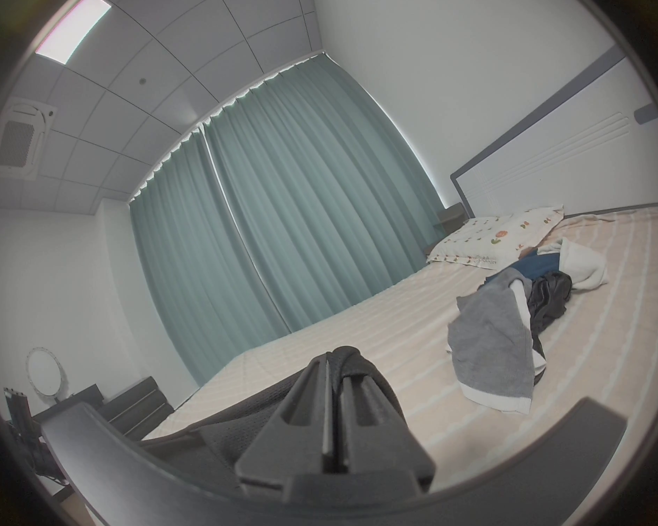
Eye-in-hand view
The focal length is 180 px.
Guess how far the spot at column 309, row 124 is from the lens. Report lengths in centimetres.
around 144 centimetres
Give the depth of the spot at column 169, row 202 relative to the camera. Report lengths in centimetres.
around 166 centimetres
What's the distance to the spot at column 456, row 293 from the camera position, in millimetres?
around 571 millimetres
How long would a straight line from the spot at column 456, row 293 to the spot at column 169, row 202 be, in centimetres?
around 271 centimetres
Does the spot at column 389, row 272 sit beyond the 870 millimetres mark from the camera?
yes
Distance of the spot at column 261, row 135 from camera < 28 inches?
no
